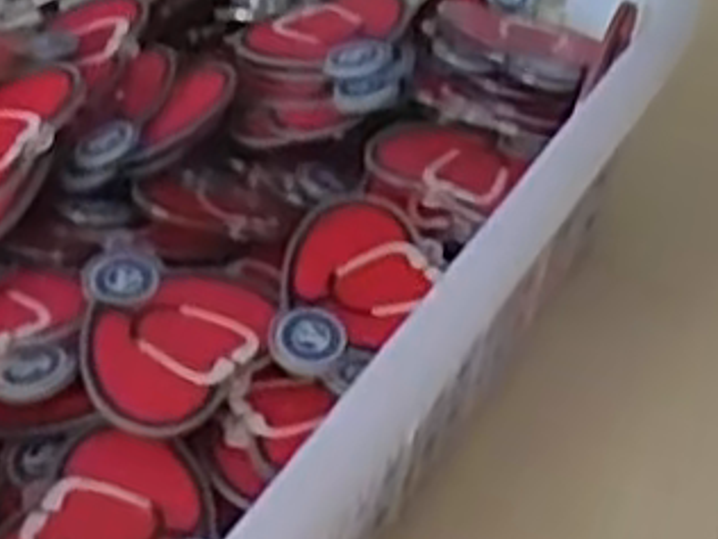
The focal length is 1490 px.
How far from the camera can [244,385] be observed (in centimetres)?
35.4

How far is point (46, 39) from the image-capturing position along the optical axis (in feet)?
1.413

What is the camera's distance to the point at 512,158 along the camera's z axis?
40.9cm

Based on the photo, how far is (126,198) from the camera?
1.339 ft

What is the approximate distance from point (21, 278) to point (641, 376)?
203mm

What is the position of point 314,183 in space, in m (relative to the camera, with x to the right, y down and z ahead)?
(-0.012, -0.024, 0.409)

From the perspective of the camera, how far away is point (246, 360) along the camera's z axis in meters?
0.357

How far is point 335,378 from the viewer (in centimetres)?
35.6

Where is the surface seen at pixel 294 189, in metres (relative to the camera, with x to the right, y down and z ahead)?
(-0.018, -0.023, 0.417)

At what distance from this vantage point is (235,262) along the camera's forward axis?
1.334 ft

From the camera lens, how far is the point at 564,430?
0.431 meters

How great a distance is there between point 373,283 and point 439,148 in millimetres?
53

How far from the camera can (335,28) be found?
43.4 cm

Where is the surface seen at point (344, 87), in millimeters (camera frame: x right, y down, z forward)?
(-4, -52, 418)
